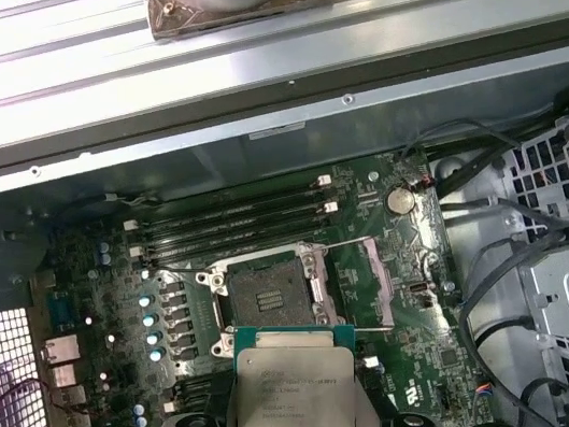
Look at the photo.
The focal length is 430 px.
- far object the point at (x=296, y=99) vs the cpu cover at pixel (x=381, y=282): the cpu cover at pixel (x=381, y=282)
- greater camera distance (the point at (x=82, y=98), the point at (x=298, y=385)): the point at (x=82, y=98)
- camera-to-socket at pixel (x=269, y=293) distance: 31.9cm
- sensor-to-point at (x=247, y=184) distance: 32.9cm
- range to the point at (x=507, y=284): 33.8cm
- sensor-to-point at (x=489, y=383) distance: 31.0cm
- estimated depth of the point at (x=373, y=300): 32.2cm
